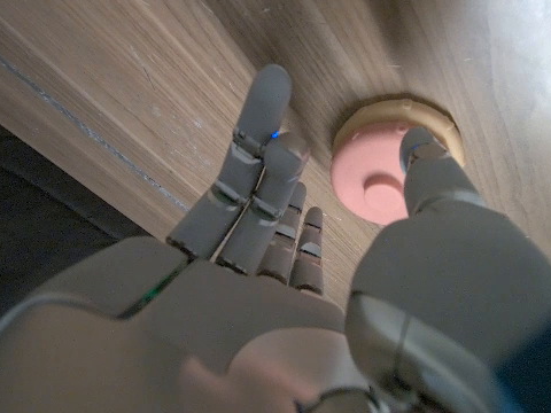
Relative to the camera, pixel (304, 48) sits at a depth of 17.3 cm.
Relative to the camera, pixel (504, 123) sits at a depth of 14.8 cm.
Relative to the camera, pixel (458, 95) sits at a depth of 14.9 cm.
